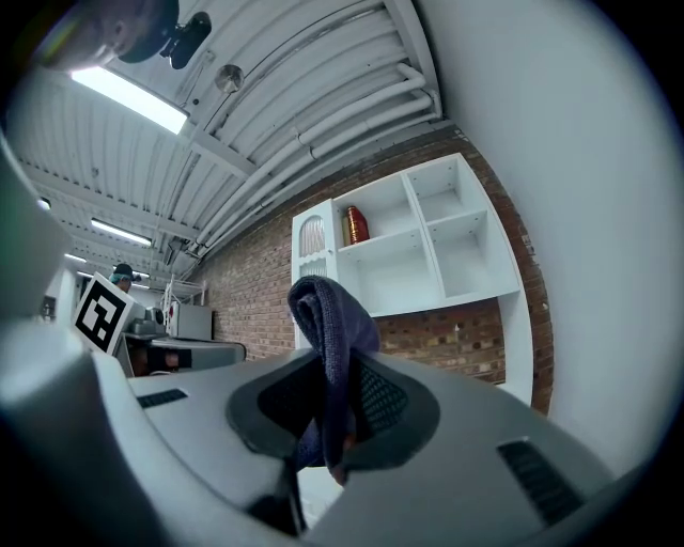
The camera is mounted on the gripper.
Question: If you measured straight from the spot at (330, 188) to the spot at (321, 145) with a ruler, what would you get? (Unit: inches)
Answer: approx. 14.7 in

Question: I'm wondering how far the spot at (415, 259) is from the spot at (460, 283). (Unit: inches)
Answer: approx. 10.3 in

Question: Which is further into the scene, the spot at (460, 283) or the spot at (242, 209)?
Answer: the spot at (242, 209)

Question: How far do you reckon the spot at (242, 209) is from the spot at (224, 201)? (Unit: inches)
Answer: approx. 25.7 in

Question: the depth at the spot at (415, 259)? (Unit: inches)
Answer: approx. 32.1 in

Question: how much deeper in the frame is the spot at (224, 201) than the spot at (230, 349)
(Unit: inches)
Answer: approx. 70.3 in

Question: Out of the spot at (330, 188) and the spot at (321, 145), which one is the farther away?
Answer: the spot at (330, 188)

